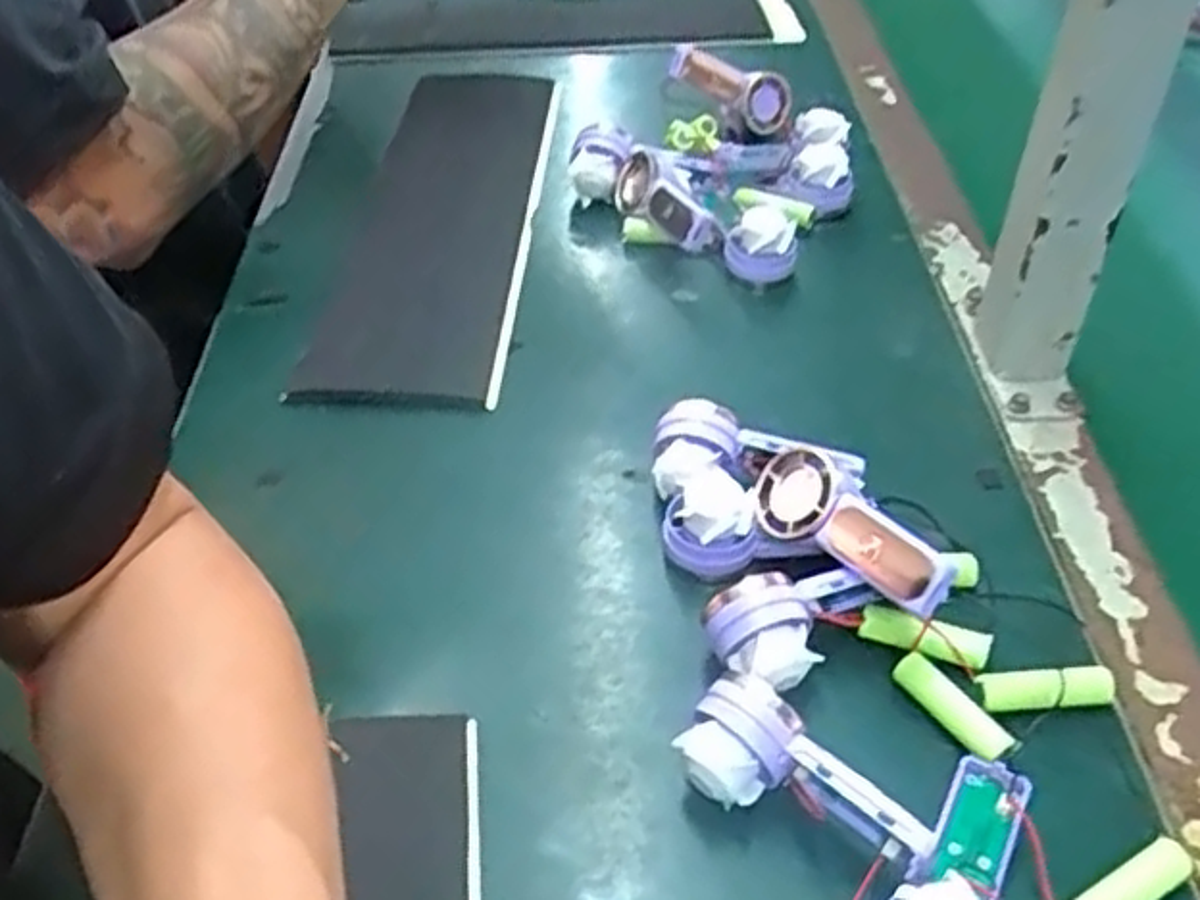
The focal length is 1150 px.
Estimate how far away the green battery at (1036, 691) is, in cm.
43.3
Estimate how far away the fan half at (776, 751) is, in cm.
39.2
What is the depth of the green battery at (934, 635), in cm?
45.6
